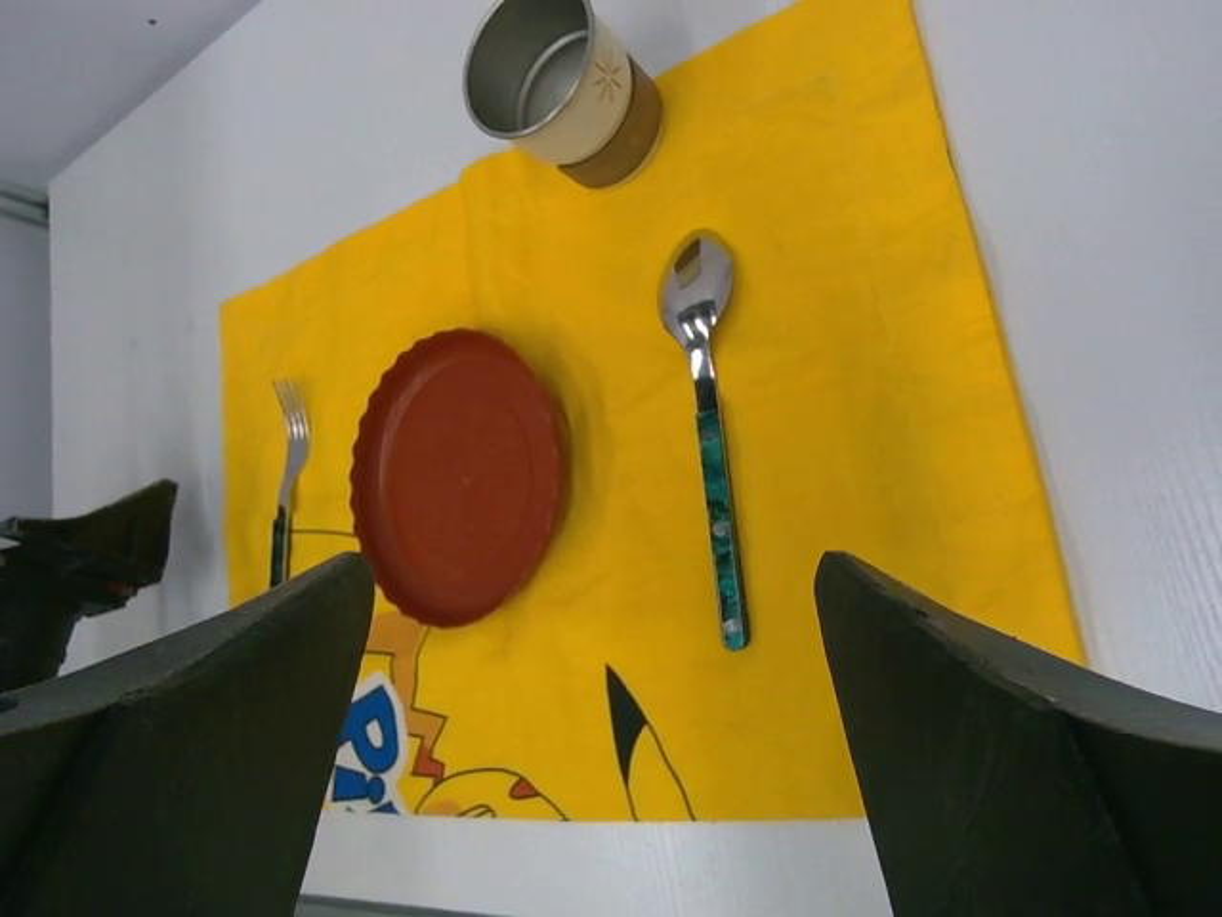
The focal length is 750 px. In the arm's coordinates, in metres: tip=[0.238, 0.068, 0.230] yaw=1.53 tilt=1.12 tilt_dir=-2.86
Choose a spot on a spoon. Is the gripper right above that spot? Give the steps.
Spoon: at (697, 285)
Going straight down, the gripper lands at: (860, 573)
Gap right in the image ~ -0.071 m
Gap up in the image ~ 0.143 m
Image right, in the arm's axes = (cos(yaw), sin(yaw)) = (cos(1.53), sin(1.53)) = (0.041, 0.999)
Image up, in the arm's axes = (-sin(yaw), cos(yaw)) = (-0.999, 0.041)
Move = gap right * image right + gap up * image up = -0.071 * (0.041, 0.999) + 0.143 * (-0.999, 0.041) = (-0.146, -0.065) m
New position = tip + move = (0.238, 0.068) + (-0.146, -0.065) = (0.092, 0.003) m
Distance to move = sqrt((-0.146)**2 + (-0.065)**2) = 0.160 m
Lined up (within 0.02 m)? 0.160 >= 0.02, so no
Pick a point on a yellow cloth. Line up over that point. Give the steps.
Yellow cloth: at (881, 447)
Going straight down, the gripper lands at: (860, 573)
Gap right in the image ~ 0.012 m
Gap up in the image ~ 0.055 m
Image right, in the arm's axes = (cos(yaw), sin(yaw)) = (cos(1.53), sin(1.53)) = (0.041, 0.999)
Image up, in the arm's axes = (-sin(yaw), cos(yaw)) = (-0.999, 0.041)
Move = gap right * image right + gap up * image up = 0.012 * (0.041, 0.999) + 0.055 * (-0.999, 0.041) = (-0.054, 0.014) m
New position = tip + move = (0.238, 0.068) + (-0.054, 0.014) = (0.184, 0.082) m
Distance to move = sqrt((-0.054)**2 + 0.014**2) = 0.056 m
Already lined up (within 0.02 m)? 0.056 >= 0.02, so no
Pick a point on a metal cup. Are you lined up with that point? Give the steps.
Metal cup: at (545, 77)
Going straight down, the gripper lands at: (860, 573)
Gap right in the image ~ -0.140 m
Gap up in the image ~ 0.261 m
Image right, in the arm's axes = (cos(yaw), sin(yaw)) = (cos(1.53), sin(1.53)) = (0.041, 0.999)
Image up, in the arm's axes = (-sin(yaw), cos(yaw)) = (-0.999, 0.041)
Move = gap right * image right + gap up * image up = -0.140 * (0.041, 0.999) + 0.261 * (-0.999, 0.041) = (-0.266, -0.129) m
New position = tip + move = (0.238, 0.068) + (-0.266, -0.129) = (-0.028, -0.061) m
Distance to move = sqrt((-0.266)**2 + (-0.129)**2) = 0.296 m
Lined up (within 0.02 m)? 0.296 >= 0.02, so no
